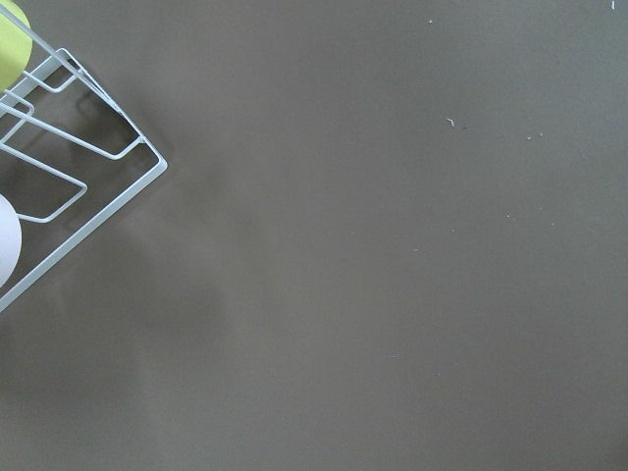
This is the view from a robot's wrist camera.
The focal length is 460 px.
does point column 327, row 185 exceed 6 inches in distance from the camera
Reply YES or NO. YES.
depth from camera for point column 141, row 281 14.0 inches.
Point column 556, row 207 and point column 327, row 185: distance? 7.0 inches.
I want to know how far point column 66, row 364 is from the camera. 13.8 inches.
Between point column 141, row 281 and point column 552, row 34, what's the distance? 15.1 inches.
